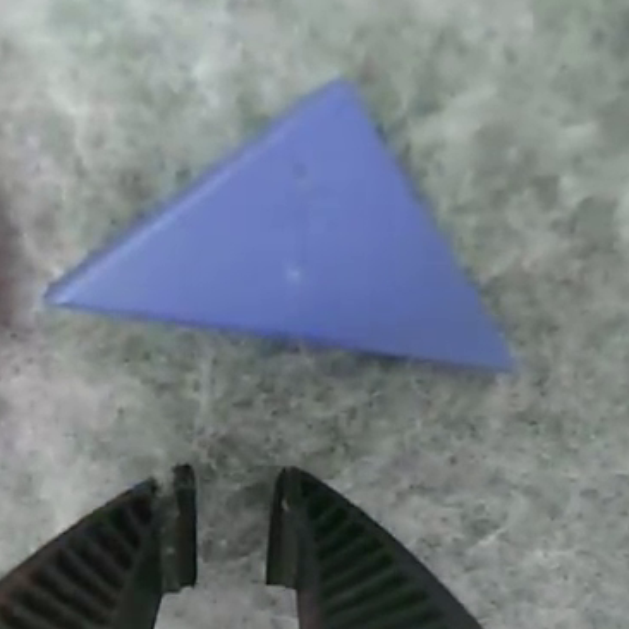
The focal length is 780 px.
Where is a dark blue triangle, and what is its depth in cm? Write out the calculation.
Pixel: (305, 239)
Edge pixels: (278, 337), (314, 92)
Span in pixels = √((314 - 278)² + (337 - 92)²) = 248 px
Real span ≈ 3.1 cm
Depth = focal length × real span / span in pixels = 780 × 3.1 / 248 = 9.8 cm
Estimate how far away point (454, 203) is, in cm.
11.3
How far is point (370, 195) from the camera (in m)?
0.100
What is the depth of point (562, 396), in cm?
12.2
